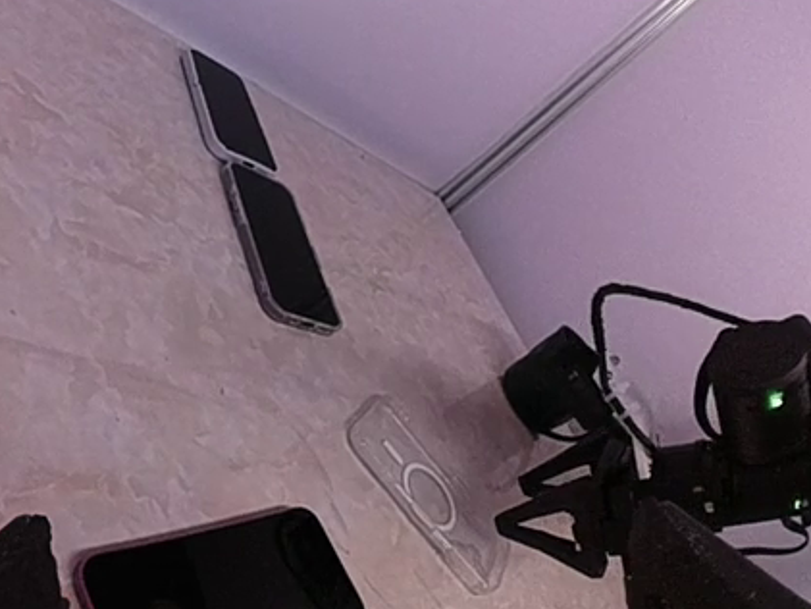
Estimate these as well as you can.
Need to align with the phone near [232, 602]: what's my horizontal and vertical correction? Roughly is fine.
left 2 in, down 7 in
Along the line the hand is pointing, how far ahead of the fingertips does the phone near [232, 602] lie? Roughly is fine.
4 in
